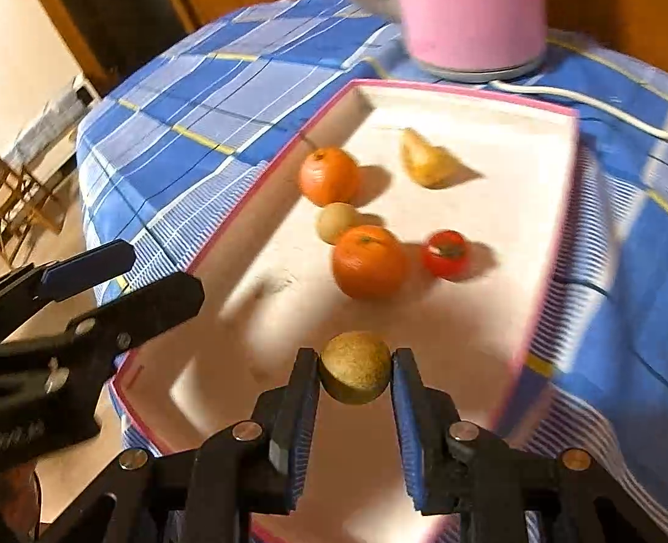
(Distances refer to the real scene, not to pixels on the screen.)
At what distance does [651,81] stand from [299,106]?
1.202 ft

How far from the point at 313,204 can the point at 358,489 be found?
0.176 meters

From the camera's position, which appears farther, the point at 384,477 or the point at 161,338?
the point at 161,338

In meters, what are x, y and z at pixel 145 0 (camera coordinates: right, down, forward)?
(-1.937, -2.654, 2.689)

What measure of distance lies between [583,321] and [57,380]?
0.200 metres

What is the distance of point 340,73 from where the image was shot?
0.369 meters

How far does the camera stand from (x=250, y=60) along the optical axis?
486mm

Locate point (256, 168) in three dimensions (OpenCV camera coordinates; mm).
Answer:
(-67, -88, 314)

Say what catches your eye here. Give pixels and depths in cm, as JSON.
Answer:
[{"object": "brown round fruit", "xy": [354, 365], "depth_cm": 10.8}]

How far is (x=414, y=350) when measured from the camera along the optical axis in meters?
0.183

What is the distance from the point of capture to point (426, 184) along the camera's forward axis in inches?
9.12

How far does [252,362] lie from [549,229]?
0.616 feet

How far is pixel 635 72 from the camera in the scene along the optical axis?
245 mm

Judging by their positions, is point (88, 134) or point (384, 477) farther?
point (88, 134)

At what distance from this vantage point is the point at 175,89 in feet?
1.722

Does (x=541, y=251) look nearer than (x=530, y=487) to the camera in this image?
No

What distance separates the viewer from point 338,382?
109 millimetres

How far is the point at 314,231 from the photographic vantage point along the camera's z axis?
24.6cm
